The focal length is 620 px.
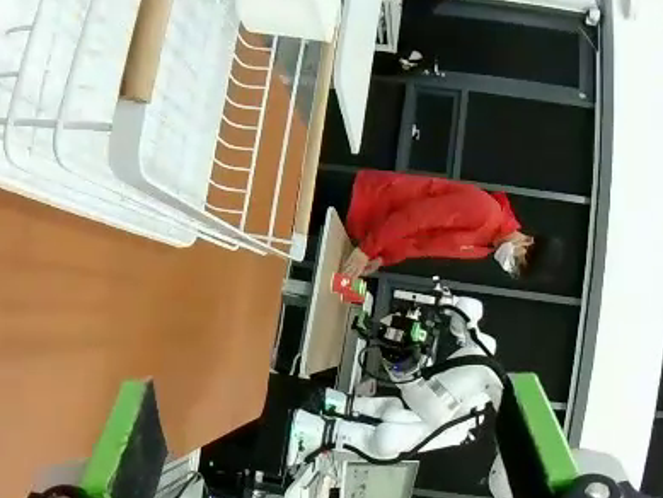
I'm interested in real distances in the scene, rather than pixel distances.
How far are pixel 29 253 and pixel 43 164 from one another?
2.39 inches

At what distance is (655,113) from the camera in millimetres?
4446

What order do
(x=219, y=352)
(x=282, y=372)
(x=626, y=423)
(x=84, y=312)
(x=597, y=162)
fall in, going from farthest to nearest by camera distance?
1. (x=597, y=162)
2. (x=626, y=423)
3. (x=282, y=372)
4. (x=219, y=352)
5. (x=84, y=312)

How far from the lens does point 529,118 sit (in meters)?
5.05

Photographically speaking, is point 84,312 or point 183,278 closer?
point 84,312

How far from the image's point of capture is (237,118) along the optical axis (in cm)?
79.5

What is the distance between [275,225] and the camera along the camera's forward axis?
3.558 feet

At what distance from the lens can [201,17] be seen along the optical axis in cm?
61.5

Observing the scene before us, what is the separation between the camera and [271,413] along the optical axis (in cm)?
203.5

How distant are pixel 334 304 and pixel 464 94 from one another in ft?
11.09

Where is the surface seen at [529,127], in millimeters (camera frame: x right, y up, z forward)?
(1694, 1030, 5038)

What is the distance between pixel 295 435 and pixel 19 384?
1.75 metres

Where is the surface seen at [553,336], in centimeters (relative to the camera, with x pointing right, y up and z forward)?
(168.4, -67.7, 448.2)

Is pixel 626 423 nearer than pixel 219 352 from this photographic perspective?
No

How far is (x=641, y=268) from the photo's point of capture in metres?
4.24

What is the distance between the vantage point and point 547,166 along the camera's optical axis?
4917mm

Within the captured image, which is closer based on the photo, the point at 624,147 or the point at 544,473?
the point at 544,473

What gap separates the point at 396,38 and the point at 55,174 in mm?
4782

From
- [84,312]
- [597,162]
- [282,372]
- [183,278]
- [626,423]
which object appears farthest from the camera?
[597,162]

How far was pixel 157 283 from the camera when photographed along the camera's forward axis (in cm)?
61.2

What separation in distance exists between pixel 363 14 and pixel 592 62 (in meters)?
4.32

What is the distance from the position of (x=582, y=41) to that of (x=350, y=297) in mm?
3950

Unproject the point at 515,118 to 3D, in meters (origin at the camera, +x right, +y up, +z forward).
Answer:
(1.586, 1.110, 5.079)
